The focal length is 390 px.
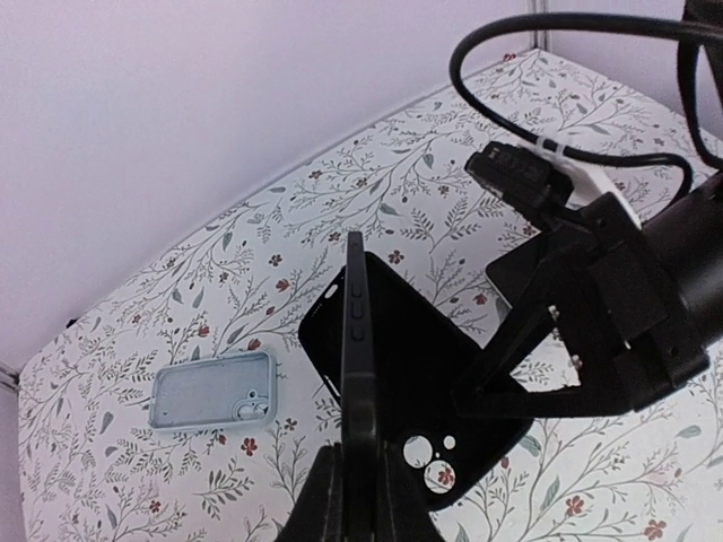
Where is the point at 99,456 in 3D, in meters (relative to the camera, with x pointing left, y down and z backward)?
(0.300, 0.222, -0.341)

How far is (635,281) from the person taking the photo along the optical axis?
9.5 cm

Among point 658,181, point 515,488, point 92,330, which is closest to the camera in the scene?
point 515,488

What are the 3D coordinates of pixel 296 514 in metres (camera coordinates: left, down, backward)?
(0.012, 0.047, -0.062)

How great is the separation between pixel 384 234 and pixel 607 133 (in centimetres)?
33.6

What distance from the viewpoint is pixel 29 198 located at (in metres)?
0.375

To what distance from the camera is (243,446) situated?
317mm

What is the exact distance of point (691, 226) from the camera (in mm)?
95

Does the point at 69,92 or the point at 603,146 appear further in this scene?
the point at 603,146

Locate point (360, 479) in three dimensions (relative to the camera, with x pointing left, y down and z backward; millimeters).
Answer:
(-1, 46, -74)

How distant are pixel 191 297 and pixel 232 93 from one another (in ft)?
0.876

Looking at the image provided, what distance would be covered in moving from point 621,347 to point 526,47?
28.93 inches

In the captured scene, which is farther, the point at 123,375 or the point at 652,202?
the point at 123,375

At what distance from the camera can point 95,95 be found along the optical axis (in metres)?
0.356

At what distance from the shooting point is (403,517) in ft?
0.198

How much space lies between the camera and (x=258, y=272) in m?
0.438

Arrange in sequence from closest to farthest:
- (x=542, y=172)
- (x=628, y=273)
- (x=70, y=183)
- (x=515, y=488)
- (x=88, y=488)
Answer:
(x=628, y=273) → (x=542, y=172) → (x=515, y=488) → (x=88, y=488) → (x=70, y=183)

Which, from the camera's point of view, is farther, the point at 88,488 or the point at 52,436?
the point at 52,436

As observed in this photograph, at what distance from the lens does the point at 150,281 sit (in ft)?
1.601

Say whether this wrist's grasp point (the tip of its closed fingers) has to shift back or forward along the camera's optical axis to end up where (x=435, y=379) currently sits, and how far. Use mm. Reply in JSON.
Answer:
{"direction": "forward", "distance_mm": 92}

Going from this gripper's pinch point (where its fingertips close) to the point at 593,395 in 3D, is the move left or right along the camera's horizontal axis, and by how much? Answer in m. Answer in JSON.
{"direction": "right", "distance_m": 0.081}

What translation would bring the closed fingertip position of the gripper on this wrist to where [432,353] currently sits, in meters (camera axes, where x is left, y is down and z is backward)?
(-0.037, -0.007, -0.098)

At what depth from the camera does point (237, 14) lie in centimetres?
38.6

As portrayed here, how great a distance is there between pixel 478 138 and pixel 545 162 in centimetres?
35.0

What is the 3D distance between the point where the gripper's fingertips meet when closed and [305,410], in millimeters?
246

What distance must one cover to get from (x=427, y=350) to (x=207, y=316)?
1.017 feet

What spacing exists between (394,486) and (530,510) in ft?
0.777
